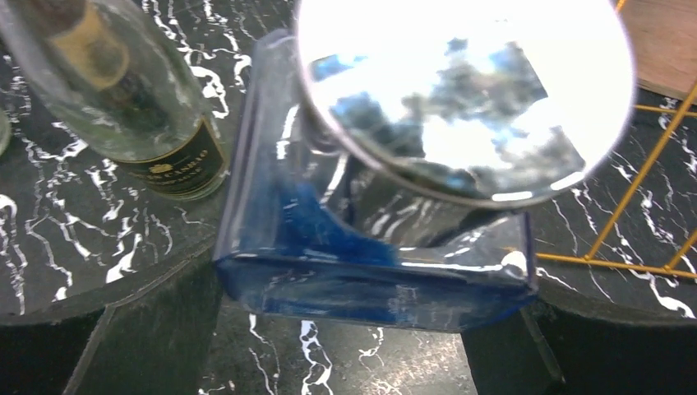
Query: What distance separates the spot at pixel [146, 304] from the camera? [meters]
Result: Around 0.085 meters
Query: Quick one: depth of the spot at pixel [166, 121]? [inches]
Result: Around 8.5 inches
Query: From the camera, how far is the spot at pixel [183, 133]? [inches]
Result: Around 9.2 inches
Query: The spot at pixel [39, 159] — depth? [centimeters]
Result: Around 33.2 centimeters
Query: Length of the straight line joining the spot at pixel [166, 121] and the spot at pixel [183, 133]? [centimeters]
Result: Around 1.8 centimeters
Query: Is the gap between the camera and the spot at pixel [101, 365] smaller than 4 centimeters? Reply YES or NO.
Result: NO
